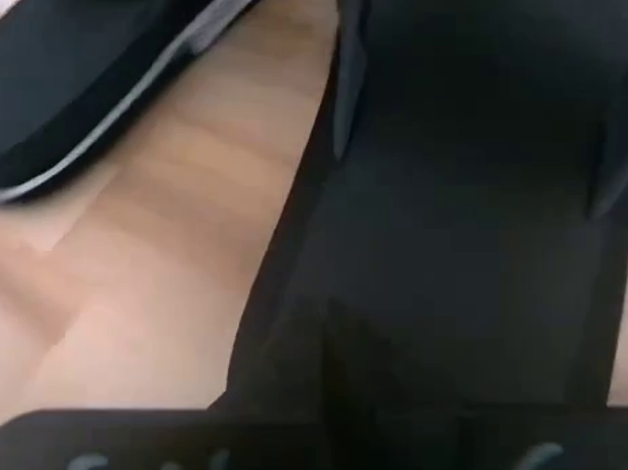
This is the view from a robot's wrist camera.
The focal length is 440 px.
Give me the depth of point (153, 107). I need it in centimetres. A rough figure will do. Return JSON.
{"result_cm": 16}

Which is the more faraway one, point (225, 378) or point (6, 149)? Return JSON.
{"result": "point (6, 149)"}

Quick check: how far is point (153, 107) from point (497, 81) (centimetres)? A rough figure will do. Return JSON.
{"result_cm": 12}

